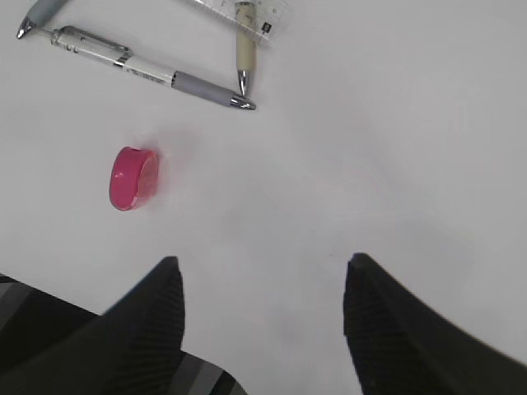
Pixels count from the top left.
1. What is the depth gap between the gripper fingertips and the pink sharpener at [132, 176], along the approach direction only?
roughly 13.6cm
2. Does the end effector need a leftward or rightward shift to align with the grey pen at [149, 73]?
left
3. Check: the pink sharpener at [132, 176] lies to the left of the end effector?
yes
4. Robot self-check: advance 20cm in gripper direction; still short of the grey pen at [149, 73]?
no
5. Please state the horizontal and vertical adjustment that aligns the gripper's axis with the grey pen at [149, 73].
left: 7.0cm, up: 2.8cm
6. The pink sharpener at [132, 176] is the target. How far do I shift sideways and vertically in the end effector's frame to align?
left: 7.8cm, down: 2.9cm
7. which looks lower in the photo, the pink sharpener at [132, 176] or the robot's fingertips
the robot's fingertips
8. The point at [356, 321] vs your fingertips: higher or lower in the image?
lower
